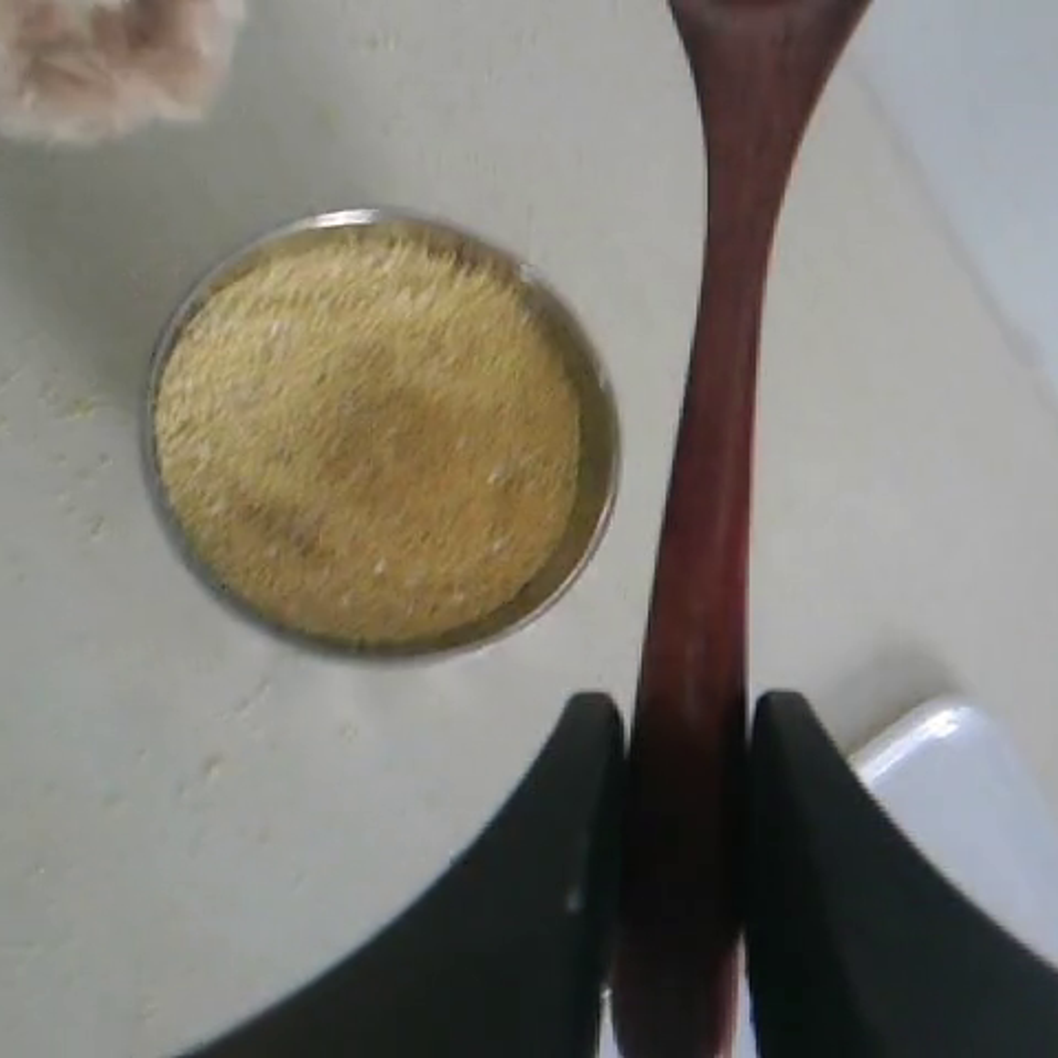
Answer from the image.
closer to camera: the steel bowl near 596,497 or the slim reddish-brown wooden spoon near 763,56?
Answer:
slim reddish-brown wooden spoon
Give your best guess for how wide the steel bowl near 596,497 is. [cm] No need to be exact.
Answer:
13
